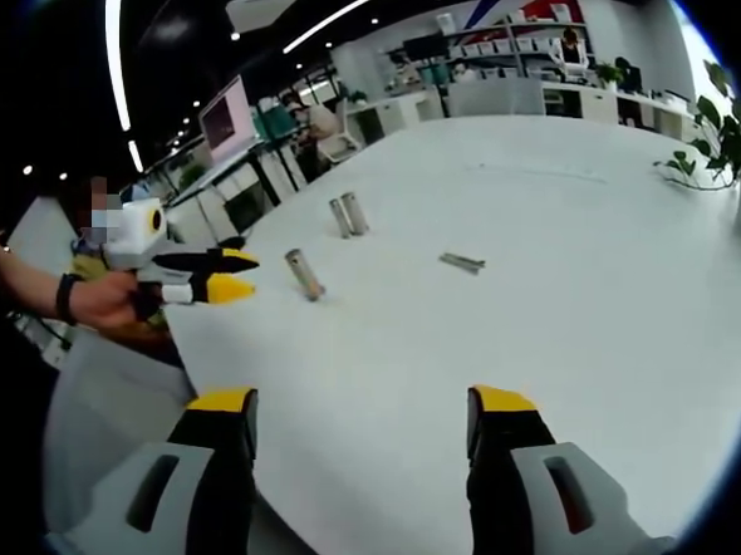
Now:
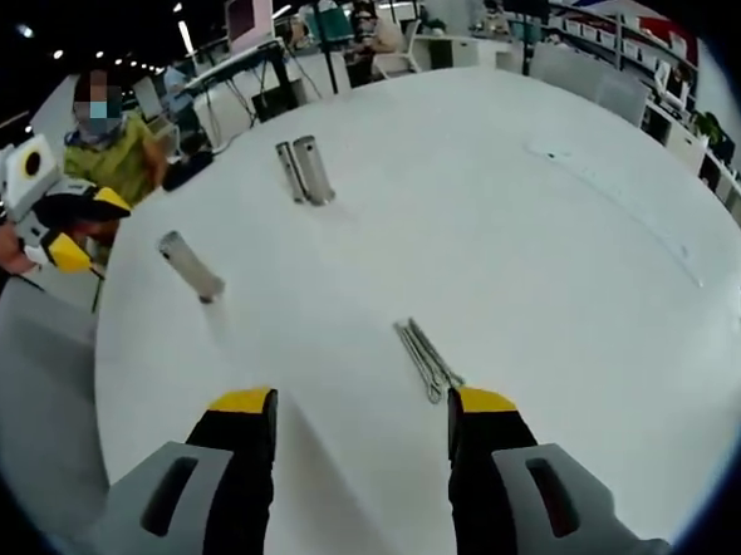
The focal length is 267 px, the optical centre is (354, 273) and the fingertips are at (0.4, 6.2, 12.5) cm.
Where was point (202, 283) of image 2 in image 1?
[313, 286]
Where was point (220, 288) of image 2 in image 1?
[323, 291]
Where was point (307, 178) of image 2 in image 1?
[351, 219]
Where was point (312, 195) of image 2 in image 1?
[356, 229]
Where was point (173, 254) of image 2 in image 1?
[298, 261]
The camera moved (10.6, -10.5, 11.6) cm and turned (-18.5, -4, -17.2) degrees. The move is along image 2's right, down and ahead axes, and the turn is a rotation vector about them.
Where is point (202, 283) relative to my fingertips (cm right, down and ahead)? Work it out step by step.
Same point in image 1: (313, 286)
Lens distortion: too large to triangulate
Depth by eye ~ 18.2 cm
Right of the camera ~ -11.7 cm
Down from the camera ~ 0.7 cm
From the fingertips = (right, down, depth) - fingertips = (-11.7, 0.7, 18.2) - (0.4, 6.2, 12.5) = (-12.1, -5.5, 5.7) cm
Between the fingers? no
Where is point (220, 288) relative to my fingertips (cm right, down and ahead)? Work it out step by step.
Same point in image 1: (323, 291)
Lens distortion: too large to triangulate
Depth by eye ~ 20.0 cm
Right of the camera ~ -11.0 cm
Down from the camera ~ 1.2 cm
From the fingertips = (right, down, depth) - fingertips = (-11.0, 1.2, 20.0) - (0.4, 6.2, 12.5) = (-11.4, -5.0, 7.5) cm
Between the fingers? no
